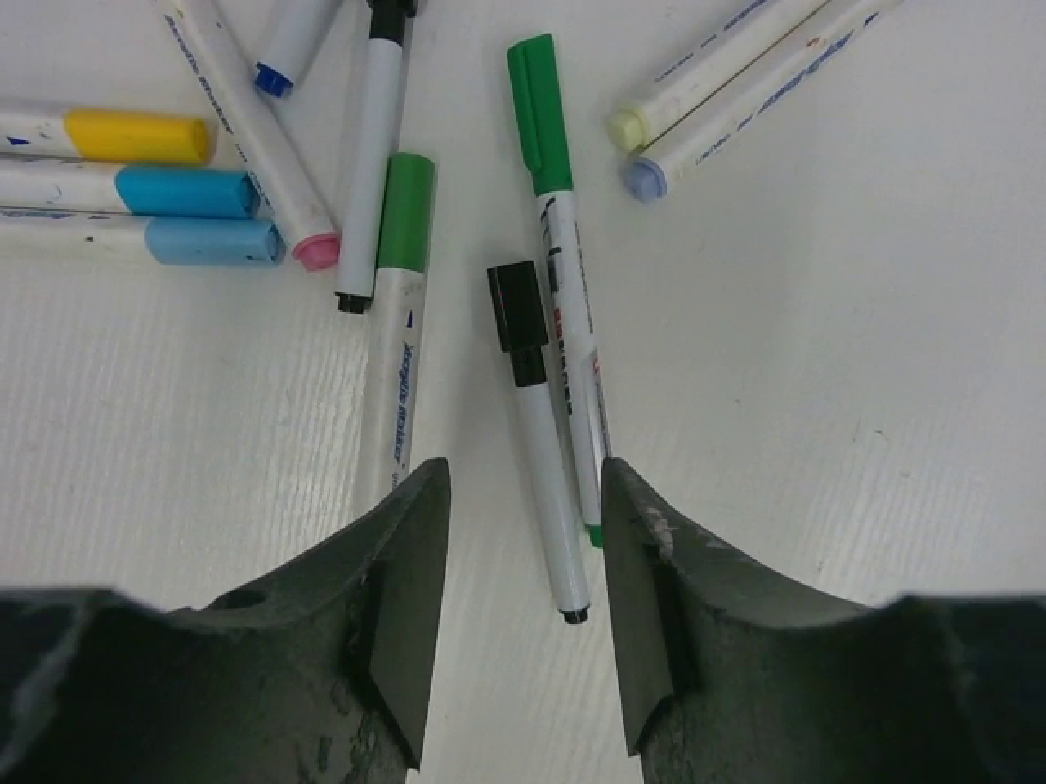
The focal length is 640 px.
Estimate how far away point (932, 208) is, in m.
0.186
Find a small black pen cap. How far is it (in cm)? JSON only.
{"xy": [514, 281], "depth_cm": 17.0}
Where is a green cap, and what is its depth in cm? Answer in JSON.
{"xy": [531, 57], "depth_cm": 16.4}
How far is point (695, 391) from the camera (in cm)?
18.6
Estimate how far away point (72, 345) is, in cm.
17.2
